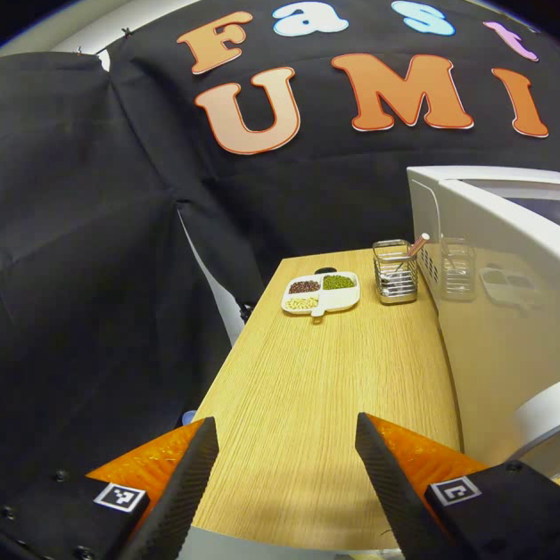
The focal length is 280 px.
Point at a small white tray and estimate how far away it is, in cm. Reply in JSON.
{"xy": [334, 300], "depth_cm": 57.2}
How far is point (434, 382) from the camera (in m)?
0.337
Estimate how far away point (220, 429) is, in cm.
34.2
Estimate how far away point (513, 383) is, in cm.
16.1
